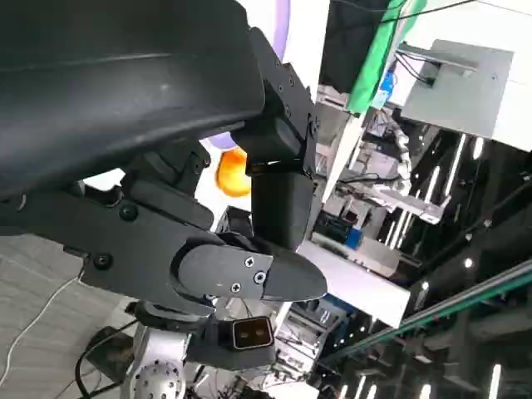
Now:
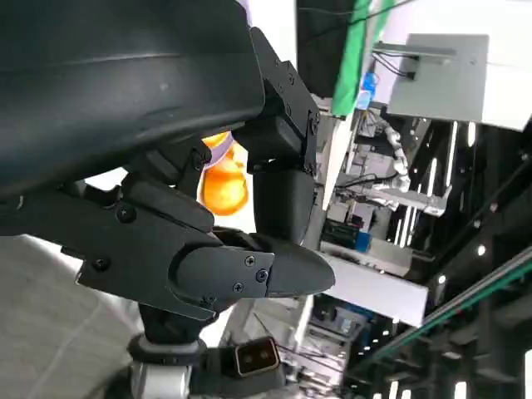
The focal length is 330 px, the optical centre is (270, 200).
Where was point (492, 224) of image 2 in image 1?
[483, 240]
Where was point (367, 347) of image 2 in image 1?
[342, 340]
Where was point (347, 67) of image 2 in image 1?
[369, 65]
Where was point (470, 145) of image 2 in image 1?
[474, 158]
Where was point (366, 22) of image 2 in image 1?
[396, 23]
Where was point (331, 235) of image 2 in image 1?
[324, 228]
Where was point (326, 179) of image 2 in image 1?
[330, 173]
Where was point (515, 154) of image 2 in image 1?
[518, 173]
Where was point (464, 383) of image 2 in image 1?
[429, 387]
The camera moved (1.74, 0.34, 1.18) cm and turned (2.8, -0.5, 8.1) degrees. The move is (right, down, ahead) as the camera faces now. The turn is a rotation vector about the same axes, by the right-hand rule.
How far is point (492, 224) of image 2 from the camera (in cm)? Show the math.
Match in image 1: (483, 240)
Lens distortion: small
With the camera's turn undone = (483, 240) rotated by (-2.8, 0.5, -8.1) degrees = (493, 226)
Shift in y = 226 − 224 = 2 px, too small to triangulate
Depth ≈ 341.8 cm
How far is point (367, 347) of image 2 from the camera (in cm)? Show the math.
Match in image 1: (342, 340)
Lens distortion: small
With the camera's turn undone = (342, 340) rotated by (-2.8, 0.5, -8.1) degrees = (367, 348)
Shift in y = 348 − 347 = 1 px, too small to triangulate
Depth ≈ 479.0 cm
